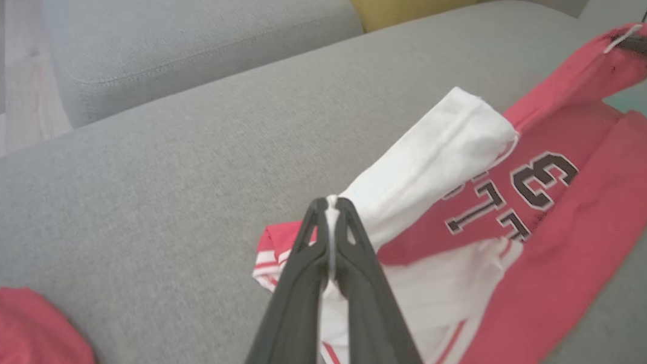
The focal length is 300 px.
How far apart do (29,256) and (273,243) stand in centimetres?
19.1

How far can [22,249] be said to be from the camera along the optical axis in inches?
8.85

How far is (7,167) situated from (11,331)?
21.4cm

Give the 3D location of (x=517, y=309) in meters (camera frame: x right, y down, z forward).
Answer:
(0.133, 0.088, 0.196)

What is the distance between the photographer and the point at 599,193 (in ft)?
0.842

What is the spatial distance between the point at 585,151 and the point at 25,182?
1.787 ft

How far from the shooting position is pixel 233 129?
0.301 m

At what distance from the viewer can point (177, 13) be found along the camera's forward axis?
491 mm

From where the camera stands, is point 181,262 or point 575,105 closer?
point 181,262

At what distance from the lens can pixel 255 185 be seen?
256 mm

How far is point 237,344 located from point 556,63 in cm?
50.7

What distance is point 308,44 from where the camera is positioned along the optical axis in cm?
55.6

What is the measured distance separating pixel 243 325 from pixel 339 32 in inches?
22.36

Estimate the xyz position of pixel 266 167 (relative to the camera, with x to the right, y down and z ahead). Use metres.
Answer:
(-0.052, -0.013, 0.268)

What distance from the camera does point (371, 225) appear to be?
0.122 metres

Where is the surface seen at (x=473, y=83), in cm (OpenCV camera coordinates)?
(18.0, -11.9, 34.8)

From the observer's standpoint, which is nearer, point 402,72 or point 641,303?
point 641,303

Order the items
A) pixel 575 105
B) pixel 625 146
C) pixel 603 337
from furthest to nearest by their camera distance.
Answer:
pixel 575 105 → pixel 625 146 → pixel 603 337

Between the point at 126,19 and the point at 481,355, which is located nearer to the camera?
the point at 481,355

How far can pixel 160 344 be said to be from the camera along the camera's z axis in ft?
0.610

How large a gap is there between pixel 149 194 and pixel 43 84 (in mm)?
1102

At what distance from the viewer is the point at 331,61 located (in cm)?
38.7

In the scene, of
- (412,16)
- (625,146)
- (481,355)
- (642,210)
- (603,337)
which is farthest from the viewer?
(412,16)
